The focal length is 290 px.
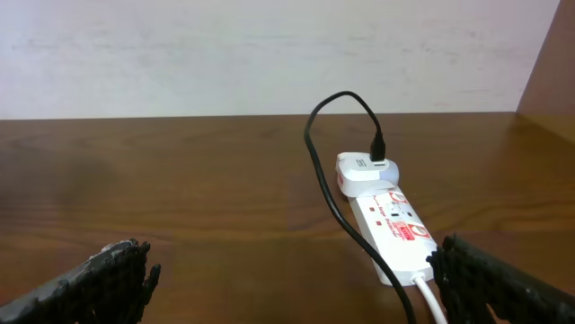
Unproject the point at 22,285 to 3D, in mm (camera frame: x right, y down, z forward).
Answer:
(-248, 118, 274)

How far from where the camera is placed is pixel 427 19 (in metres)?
0.534

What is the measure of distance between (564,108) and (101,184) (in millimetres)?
793

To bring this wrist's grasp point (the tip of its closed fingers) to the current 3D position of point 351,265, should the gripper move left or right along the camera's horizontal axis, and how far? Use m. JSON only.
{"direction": "right", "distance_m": 0.066}

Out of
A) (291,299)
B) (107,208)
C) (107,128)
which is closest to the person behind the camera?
(291,299)

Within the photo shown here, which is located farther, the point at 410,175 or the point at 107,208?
the point at 410,175

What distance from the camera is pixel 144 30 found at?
0.520 meters

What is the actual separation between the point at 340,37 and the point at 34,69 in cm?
58.0

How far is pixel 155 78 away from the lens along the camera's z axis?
566 millimetres

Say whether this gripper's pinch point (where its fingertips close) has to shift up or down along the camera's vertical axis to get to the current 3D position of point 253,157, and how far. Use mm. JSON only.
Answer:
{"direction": "up", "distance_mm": 39}

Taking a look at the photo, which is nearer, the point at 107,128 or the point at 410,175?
the point at 410,175

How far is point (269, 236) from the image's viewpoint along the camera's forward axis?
0.323 m

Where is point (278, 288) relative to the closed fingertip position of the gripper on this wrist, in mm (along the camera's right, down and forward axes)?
(-6, 83, 173)

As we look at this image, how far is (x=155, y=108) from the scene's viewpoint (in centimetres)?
59.6

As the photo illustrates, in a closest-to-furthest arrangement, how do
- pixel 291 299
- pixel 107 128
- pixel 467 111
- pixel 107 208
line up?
1. pixel 291 299
2. pixel 107 208
3. pixel 107 128
4. pixel 467 111

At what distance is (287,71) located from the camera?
0.572 meters

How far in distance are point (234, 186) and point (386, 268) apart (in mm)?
220

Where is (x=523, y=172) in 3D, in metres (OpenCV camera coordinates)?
(0.359, 0.018, 0.434)

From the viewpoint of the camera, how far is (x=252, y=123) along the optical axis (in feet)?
1.889

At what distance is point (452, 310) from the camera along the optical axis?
0.266 ft

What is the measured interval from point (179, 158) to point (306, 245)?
263 millimetres

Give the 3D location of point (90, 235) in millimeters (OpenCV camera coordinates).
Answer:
(-220, 85, 327)

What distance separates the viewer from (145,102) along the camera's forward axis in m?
0.589

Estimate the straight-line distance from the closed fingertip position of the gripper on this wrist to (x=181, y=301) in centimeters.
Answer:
20.7

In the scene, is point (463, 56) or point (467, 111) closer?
point (463, 56)

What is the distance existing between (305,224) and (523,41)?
1.915 ft

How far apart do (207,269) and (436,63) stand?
22.24 inches
